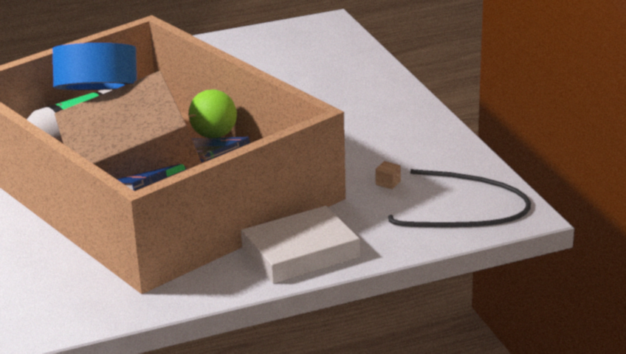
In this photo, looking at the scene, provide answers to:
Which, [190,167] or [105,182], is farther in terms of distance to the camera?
[190,167]

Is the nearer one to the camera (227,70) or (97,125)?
(97,125)

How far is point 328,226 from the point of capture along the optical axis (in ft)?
5.062

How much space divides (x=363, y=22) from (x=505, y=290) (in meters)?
1.514

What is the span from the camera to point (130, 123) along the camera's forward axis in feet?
5.262

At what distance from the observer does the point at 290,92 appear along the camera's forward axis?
1633 millimetres

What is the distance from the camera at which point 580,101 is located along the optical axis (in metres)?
2.019

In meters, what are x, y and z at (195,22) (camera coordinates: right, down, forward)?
(-0.333, -0.437, 3.807)

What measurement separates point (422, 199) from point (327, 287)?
215 mm

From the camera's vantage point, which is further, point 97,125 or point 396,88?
point 396,88

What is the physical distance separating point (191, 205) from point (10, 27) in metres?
2.484

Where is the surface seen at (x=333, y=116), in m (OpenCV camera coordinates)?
(0.024, -0.070, 1.576)

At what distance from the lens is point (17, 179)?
164.0cm

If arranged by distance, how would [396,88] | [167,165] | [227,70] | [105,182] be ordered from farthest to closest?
[396,88]
[227,70]
[167,165]
[105,182]

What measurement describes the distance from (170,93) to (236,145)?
0.105m

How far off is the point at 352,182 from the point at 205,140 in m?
0.196

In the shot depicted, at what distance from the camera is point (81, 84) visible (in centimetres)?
172.1

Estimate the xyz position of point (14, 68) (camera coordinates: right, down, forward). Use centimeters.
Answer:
(-38.2, -13.9, 172.4)

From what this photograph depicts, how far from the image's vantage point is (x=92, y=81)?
163.9cm

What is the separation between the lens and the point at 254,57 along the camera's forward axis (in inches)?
79.16

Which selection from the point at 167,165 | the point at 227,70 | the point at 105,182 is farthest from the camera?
the point at 227,70

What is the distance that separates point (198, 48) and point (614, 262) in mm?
720

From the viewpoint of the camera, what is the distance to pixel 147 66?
1.863m
